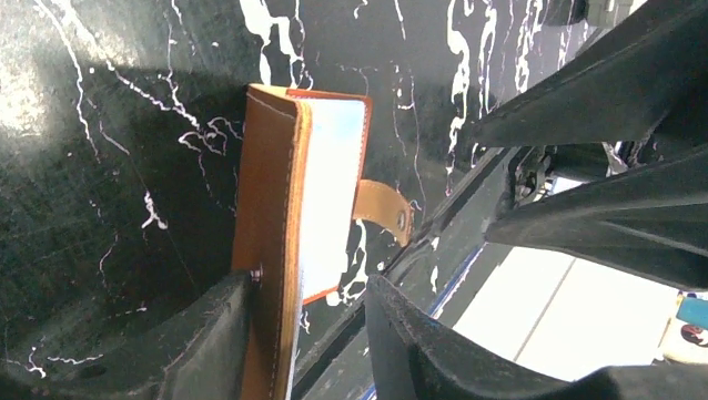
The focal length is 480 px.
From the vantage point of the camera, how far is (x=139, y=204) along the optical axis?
0.510 feet

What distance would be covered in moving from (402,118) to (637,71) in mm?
119

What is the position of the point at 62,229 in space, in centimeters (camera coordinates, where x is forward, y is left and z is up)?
(13.6, 8.8, -0.9)

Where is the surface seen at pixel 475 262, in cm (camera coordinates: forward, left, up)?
(44.1, -10.9, -5.6)

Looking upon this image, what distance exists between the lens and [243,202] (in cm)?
17.4

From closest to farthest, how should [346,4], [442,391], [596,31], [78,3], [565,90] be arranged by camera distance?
1. [442,391]
2. [78,3]
3. [565,90]
4. [346,4]
5. [596,31]

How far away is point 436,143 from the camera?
319mm

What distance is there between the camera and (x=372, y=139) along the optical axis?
0.26 metres

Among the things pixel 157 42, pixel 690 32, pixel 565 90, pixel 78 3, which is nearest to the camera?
pixel 78 3

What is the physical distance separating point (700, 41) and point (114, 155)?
19.7 centimetres

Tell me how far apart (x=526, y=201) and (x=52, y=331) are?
44.9 centimetres

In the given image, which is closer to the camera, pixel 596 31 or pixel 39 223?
pixel 39 223

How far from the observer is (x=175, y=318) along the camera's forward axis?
0.322 ft

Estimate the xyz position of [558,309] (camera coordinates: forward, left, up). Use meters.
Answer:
(0.774, -0.321, -0.174)

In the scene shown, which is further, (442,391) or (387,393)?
(387,393)

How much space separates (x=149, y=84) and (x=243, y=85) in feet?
0.13

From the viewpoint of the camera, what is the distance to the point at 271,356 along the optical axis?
0.14 metres

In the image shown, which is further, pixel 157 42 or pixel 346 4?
pixel 346 4

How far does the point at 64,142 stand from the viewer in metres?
0.13

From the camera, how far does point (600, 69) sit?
0.18m

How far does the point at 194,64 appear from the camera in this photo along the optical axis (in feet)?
0.52

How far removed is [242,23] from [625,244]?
0.16m

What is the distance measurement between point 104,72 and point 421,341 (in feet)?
0.38
